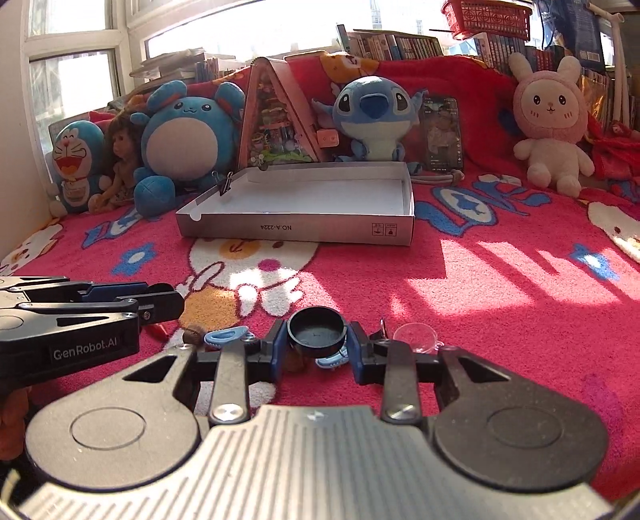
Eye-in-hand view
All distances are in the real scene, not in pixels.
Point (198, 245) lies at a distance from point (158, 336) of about 16.4 cm.
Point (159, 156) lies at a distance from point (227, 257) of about 32.3 cm.
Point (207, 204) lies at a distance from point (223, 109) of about 23.1 cm.
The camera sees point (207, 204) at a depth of 43.7 cm.
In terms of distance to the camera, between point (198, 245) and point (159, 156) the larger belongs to point (159, 156).
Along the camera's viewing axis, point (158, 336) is 22.3 cm out.
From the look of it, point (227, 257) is 32.8 cm from the camera.
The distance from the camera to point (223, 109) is 52.6 cm.
